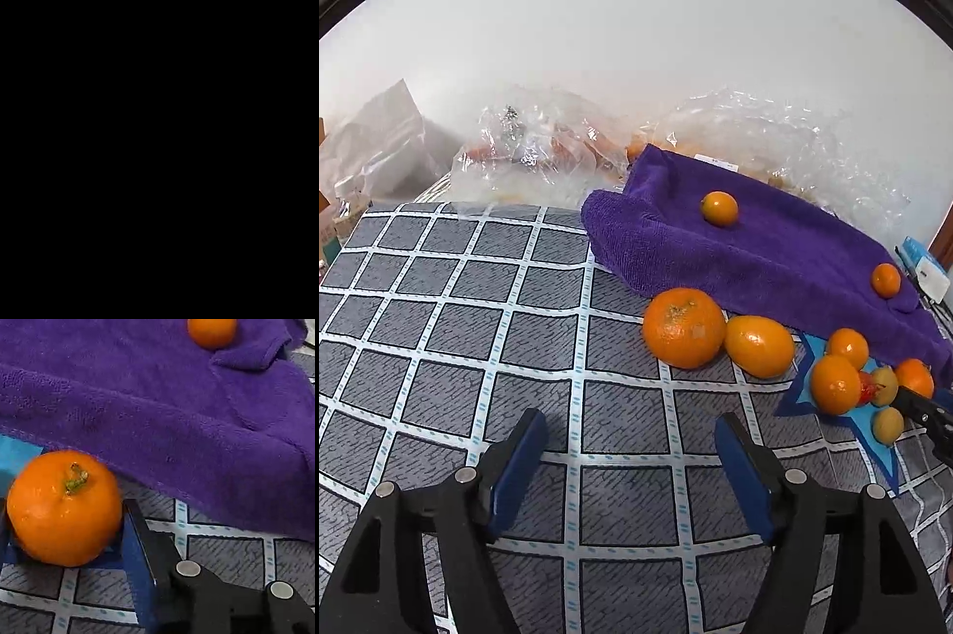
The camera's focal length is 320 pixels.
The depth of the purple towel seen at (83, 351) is 178 mm.
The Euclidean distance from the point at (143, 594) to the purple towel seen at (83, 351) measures 147 mm.
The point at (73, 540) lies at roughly 98 mm from the camera.
